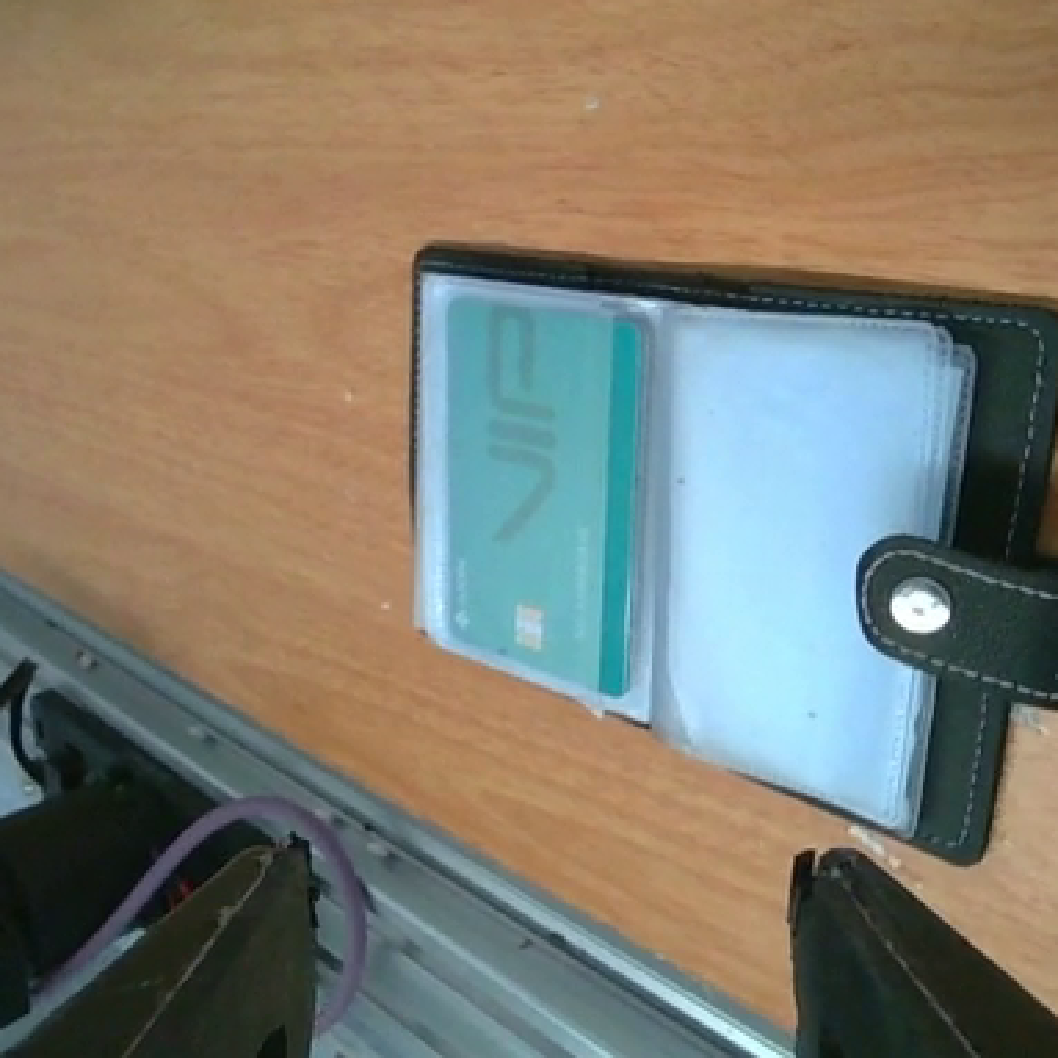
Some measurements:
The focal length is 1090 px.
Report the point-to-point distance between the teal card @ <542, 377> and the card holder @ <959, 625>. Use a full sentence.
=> The segment joining the teal card @ <542, 377> and the card holder @ <959, 625> has a length of 106 millimetres.
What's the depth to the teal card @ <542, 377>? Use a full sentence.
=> Measured from the camera, the teal card @ <542, 377> is 239 millimetres away.
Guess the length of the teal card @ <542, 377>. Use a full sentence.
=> Measured end to end, the teal card @ <542, 377> is approximately 85 millimetres.
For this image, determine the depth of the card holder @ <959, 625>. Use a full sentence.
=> Seen from the camera, the card holder @ <959, 625> lies at a depth of 172 millimetres.
